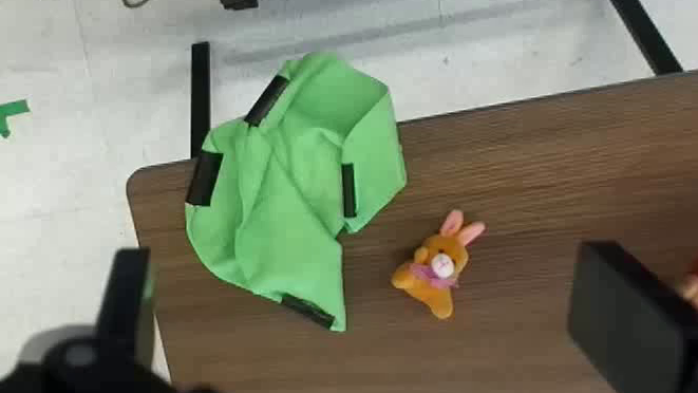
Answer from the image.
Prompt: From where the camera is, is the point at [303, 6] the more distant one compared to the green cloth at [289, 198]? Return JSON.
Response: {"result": true}

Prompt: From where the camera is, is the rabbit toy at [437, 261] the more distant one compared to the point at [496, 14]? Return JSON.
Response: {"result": false}

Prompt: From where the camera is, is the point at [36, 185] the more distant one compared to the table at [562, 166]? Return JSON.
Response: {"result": true}

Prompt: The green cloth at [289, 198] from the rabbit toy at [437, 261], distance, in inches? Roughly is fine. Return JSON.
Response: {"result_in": 5}

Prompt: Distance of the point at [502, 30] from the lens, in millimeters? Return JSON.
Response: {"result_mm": 1376}

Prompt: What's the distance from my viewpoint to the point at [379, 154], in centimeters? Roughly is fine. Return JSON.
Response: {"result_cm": 65}

